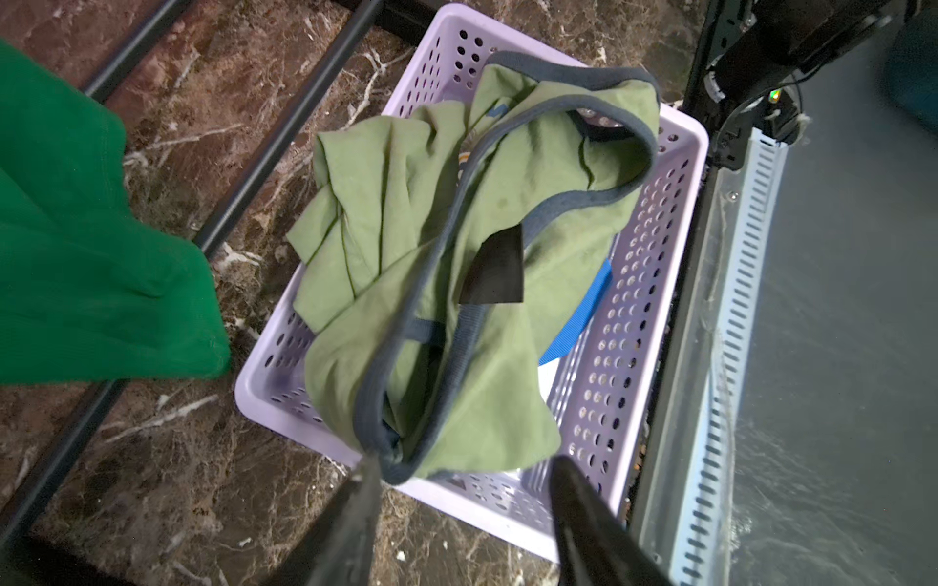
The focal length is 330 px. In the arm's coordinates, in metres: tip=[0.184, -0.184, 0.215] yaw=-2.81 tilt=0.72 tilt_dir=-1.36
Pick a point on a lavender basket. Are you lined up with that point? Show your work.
Lavender basket: at (284, 405)
Spot straight below the gripper: (441, 419)
Gap right in the picture ≈ -0.100 m
Gap up in the picture ≈ 0.007 m
Picture right, in the arm's axes = (cos(yaw), sin(yaw)) = (cos(-2.81), sin(-2.81)) = (-0.946, -0.326)
Picture up, in the arm's axes = (-sin(yaw), cos(yaw)) = (0.326, -0.946)
Move = gap right × picture right + gap up × picture up = -0.100 × (-0.946, -0.326) + 0.007 × (0.326, -0.946) = (0.097, 0.026) m
New position = tip + move = (0.184, -0.184) + (0.097, 0.026) = (0.281, -0.158) m
Length of the move = √(0.097² + 0.026²) = 0.100 m
Lined up (within 0.02 m)? 0.100 ≥ 0.02, so no
